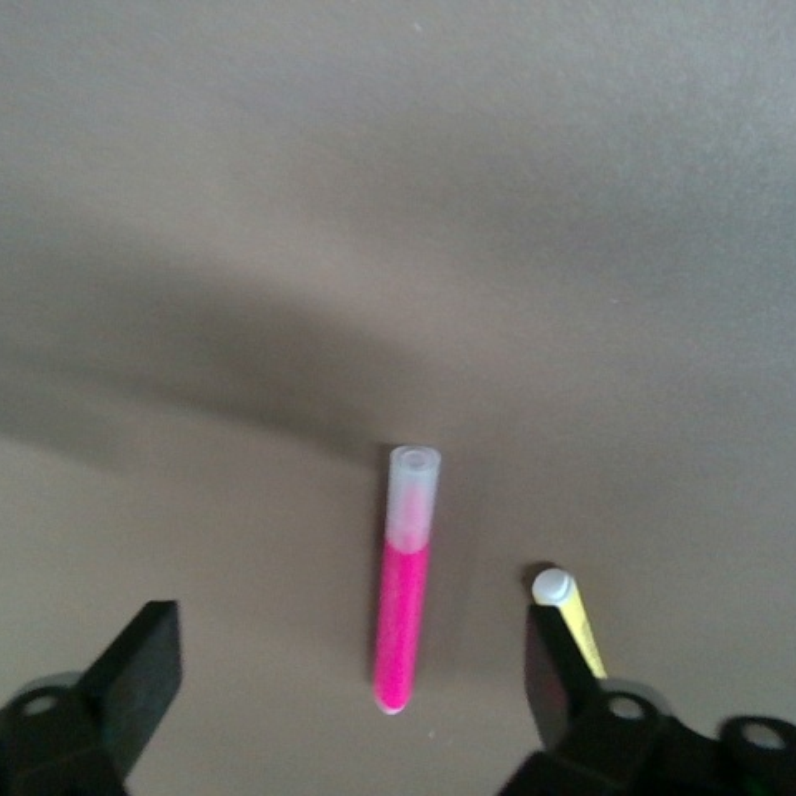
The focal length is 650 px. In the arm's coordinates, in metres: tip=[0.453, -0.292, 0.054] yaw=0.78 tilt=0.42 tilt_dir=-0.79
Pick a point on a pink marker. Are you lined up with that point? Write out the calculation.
Pink marker: pixel (415, 465)
Spot straight below the gripper: (361, 491)
Offset right in the image ≈ 0.018 m
Offset up in the image ≈ 0.014 m
Image right, in the arm's axes = (cos(yaw), sin(yaw)) = (cos(0.78), sin(0.78)) = (0.711, 0.703)
Image up, in the arm's axes = (-sin(yaw), cos(yaw)) = (-0.703, 0.711)
Move = offset right × image right + offset up × image up = 0.018 × (0.711, 0.703) + 0.014 × (-0.703, 0.711) = (0.003, 0.023) m
Target = tip + move = (0.453, -0.292) + (0.003, 0.023) = (0.456, -0.269) m
Length of the move = √(0.003² + 0.023²) = 0.023 m
Lined up (within 0.02 m)? 0.023 ≥ 0.02, so no
